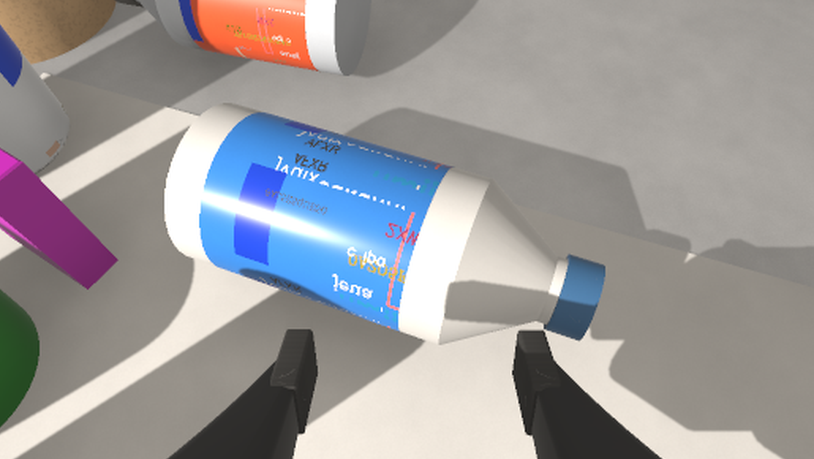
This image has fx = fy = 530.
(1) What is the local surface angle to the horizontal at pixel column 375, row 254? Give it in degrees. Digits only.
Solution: 41
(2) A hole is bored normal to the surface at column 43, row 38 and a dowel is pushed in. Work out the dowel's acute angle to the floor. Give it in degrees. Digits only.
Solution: 1
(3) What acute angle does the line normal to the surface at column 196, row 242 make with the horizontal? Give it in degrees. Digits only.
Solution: 13
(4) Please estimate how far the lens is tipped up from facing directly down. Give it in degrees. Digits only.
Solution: 33
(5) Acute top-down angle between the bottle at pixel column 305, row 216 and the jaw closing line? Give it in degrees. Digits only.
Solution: 20
